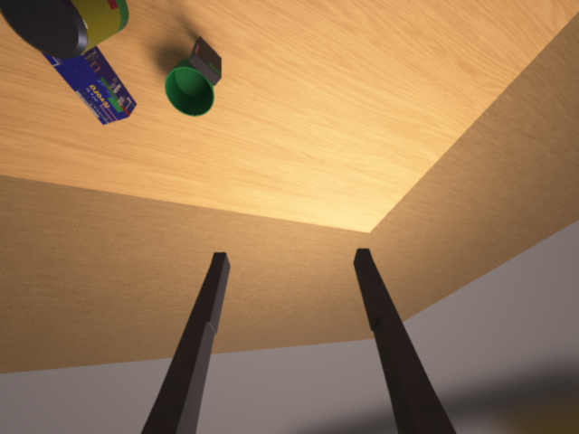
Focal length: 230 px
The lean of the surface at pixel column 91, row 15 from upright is 0 deg.
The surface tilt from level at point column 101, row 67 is 90 deg.
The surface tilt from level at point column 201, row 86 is 0 deg.
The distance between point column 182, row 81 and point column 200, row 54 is 3.9 in.
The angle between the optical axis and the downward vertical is 48 deg.
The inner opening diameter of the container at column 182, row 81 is 2.2 in.
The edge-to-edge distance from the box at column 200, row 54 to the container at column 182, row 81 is 0.3 in.
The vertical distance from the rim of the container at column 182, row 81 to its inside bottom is 2.2 in.
